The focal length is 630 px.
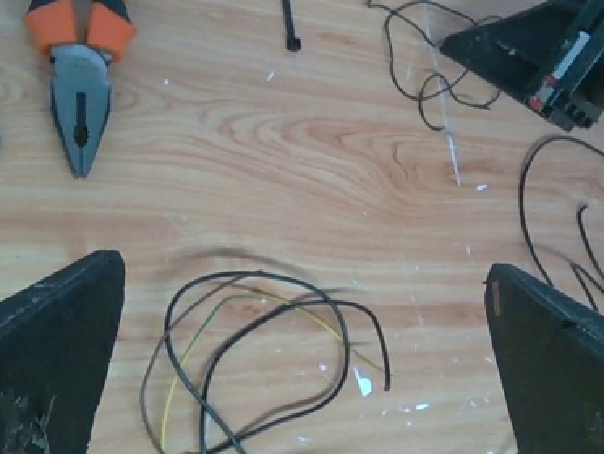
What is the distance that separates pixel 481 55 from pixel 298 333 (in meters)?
0.209

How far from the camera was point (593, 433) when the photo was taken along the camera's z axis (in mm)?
94

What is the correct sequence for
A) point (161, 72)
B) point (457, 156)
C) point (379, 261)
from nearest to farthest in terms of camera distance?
1. point (161, 72)
2. point (379, 261)
3. point (457, 156)

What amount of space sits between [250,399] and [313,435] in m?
0.042

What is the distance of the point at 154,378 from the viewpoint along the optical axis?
327 mm

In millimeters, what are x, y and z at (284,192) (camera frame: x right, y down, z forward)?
(-11, -21, 374)

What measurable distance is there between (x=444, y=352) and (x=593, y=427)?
314 millimetres

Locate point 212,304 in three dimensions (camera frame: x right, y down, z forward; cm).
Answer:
(-4.8, 4.1, 34.5)

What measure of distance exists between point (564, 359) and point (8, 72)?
308 millimetres

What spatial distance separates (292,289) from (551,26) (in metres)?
0.218

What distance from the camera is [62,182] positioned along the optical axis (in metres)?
0.323

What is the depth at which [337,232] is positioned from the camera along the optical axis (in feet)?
1.259

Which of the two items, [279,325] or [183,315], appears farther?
[279,325]

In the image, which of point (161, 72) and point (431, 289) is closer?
point (161, 72)

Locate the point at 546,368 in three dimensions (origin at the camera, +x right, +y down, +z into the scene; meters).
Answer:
(0.043, 0.025, 0.111)

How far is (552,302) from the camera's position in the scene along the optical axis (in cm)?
11.3

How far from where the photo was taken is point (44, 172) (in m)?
0.321

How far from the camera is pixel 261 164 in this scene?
14.59 inches

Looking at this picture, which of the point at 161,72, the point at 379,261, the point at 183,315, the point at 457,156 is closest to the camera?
the point at 183,315

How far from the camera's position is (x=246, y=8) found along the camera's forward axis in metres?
0.383

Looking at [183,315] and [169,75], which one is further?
[169,75]

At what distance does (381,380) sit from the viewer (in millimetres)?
379

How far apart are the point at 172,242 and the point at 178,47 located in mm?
113
